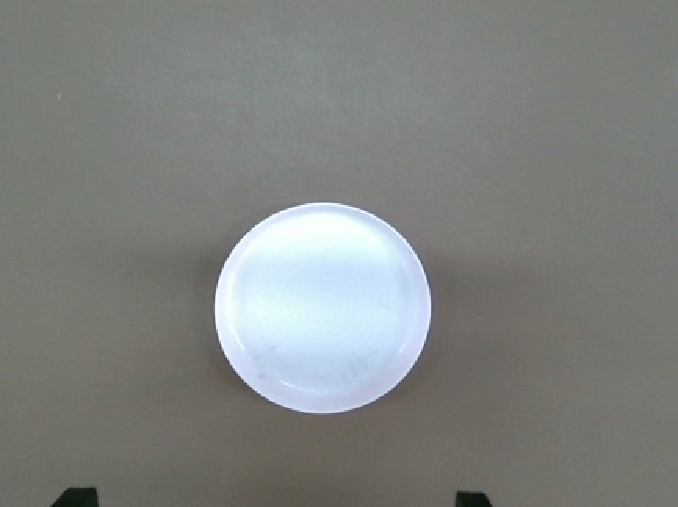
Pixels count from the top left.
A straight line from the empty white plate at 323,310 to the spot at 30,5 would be 34.4 centimetres long.
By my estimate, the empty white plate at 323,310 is 52.9 centimetres from the camera.
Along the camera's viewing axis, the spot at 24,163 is 50.3 centimetres out.
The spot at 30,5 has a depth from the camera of 48.7 centimetres.
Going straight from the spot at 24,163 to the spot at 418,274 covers 34.5 centimetres.
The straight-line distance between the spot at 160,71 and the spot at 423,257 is 26.9 centimetres.
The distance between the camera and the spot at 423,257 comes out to 53.1 centimetres.
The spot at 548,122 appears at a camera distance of 52.1 centimetres.
